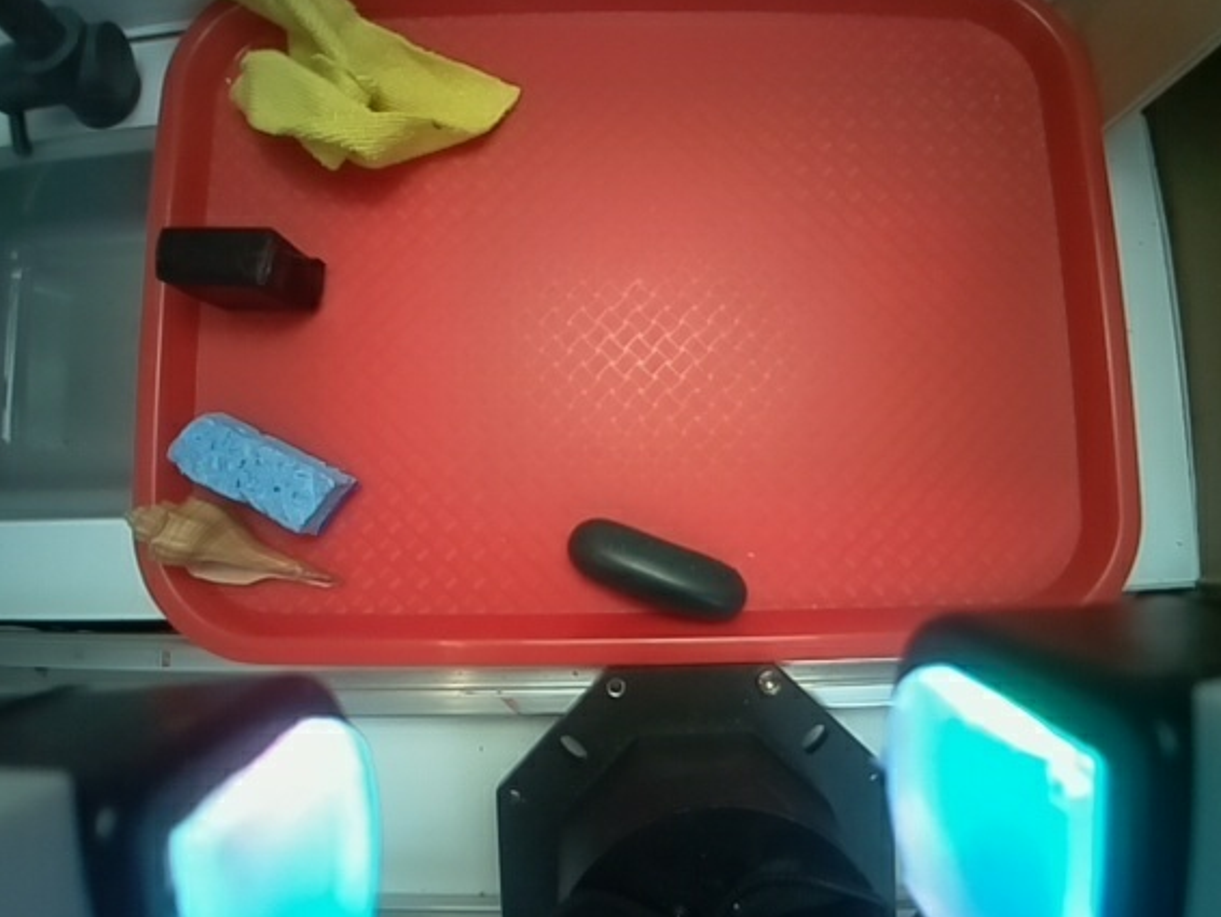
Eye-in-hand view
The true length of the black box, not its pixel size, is 6.1 centimetres.
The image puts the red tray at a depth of 27.1 centimetres.
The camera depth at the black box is 25.4 centimetres.
